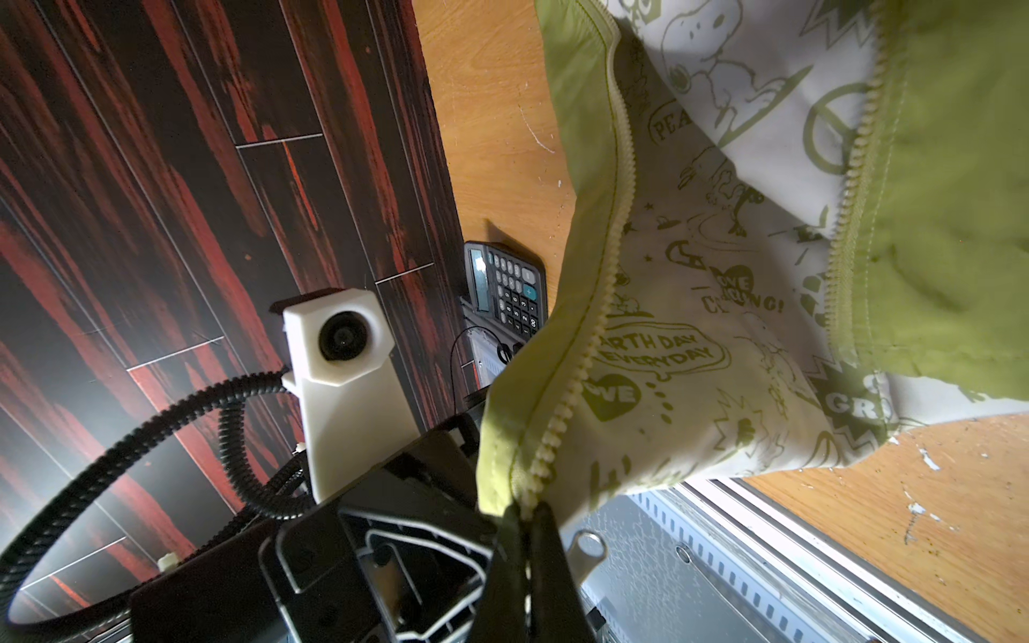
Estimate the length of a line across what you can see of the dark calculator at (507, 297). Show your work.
Real size: about 13.0 cm
Endpoints: (503, 246), (510, 334)
Size in pixels = sqrt((510 - 503)^2 + (334 - 246)^2) = 88 px
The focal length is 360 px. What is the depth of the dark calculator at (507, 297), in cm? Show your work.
Distance from the camera = focal length * real size / size in pixels = 360 * 13.0 / 88 = 53.2 cm
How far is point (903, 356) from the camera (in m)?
0.156
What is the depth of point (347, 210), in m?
0.581
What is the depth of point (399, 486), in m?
0.134
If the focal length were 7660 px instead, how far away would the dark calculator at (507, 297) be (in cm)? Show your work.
Distance from the camera = focal length * real size / size in pixels = 7660 * 13.0 / 88 = 1131.6 cm
